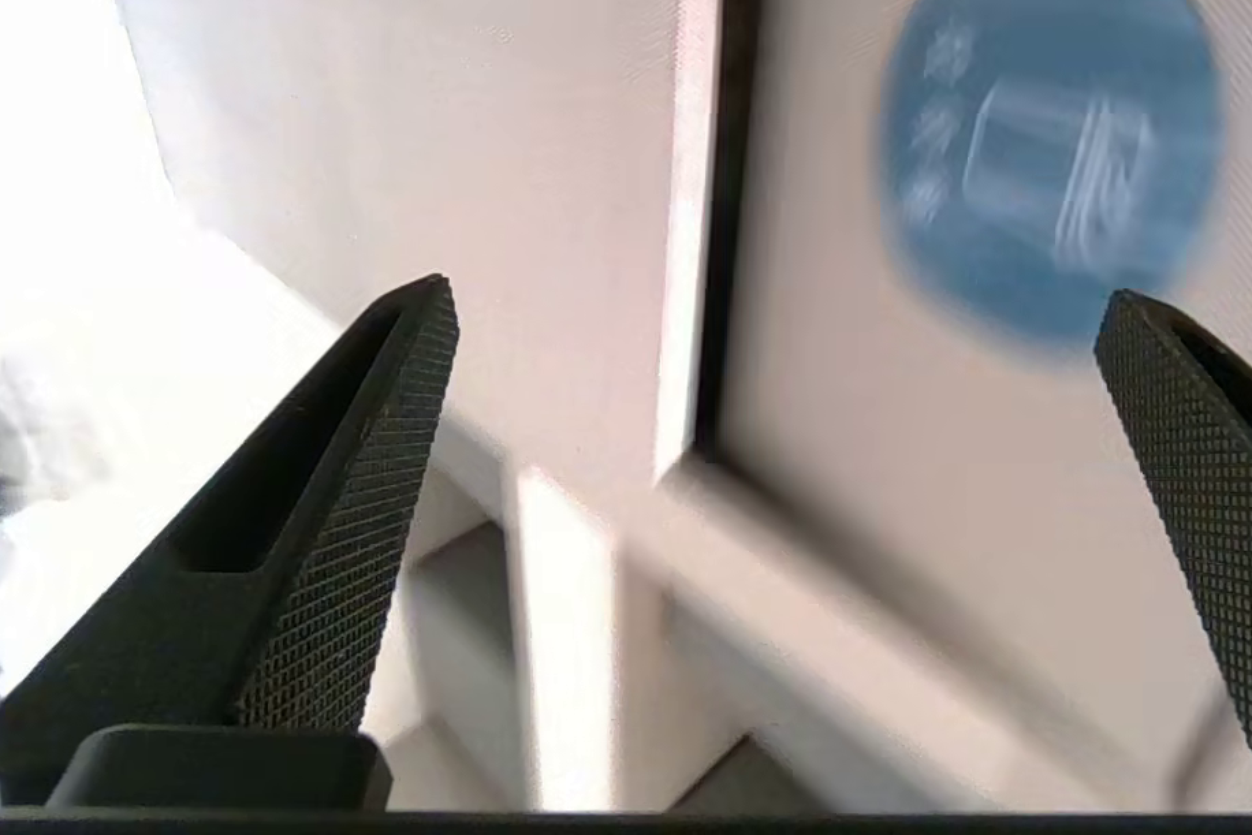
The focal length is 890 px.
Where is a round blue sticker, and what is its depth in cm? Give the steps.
Location: (1054, 92)
Opposite edges: (882, 114), (1214, 174)
Apparent span = √((1214 - 882)² + (174 - 114)²) = 337 px
True span ≈ 7.7 cm
Distance = focal length × true span / apparent span = 890 × 7.7 / 337 = 20.3 cm
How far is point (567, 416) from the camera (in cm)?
36.1
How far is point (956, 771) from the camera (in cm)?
27.7
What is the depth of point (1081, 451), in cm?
21.4
